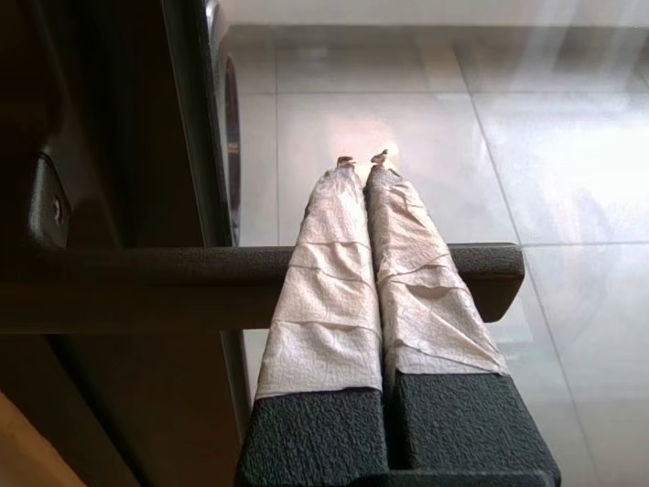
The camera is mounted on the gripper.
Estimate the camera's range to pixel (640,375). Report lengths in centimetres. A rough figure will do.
I'd estimate 132 cm.

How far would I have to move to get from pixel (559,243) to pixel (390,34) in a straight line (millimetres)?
Close to 951 mm.

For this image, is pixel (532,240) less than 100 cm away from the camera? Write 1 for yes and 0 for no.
0

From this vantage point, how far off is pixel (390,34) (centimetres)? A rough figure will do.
It's roughly 204 cm from the lens.

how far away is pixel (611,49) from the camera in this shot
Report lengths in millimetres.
I'd say 2092 mm.

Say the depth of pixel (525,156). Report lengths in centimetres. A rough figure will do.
174 cm, roughly.

